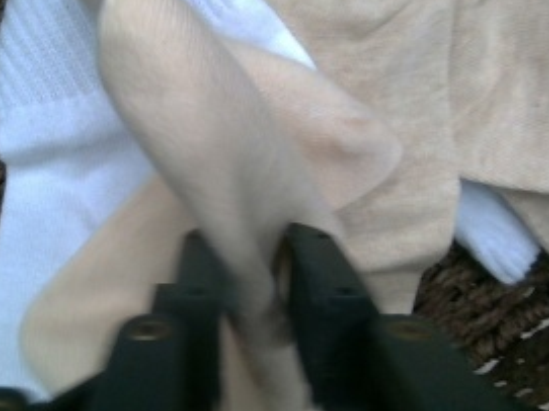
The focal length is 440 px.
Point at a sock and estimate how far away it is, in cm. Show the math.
Pixel: (491, 231)
Edges: (471, 251), (511, 211)
Size in the image = √((511 − 471)² + (251 − 211)²) = 57 px
Physical size ≈ 1.8 cm
Depth = focal length × physical size / size in the image = 440 × 1.8 / 57 = 13.9 cm
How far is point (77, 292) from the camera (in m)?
0.099
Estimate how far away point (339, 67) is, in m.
0.118
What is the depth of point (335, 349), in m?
0.076
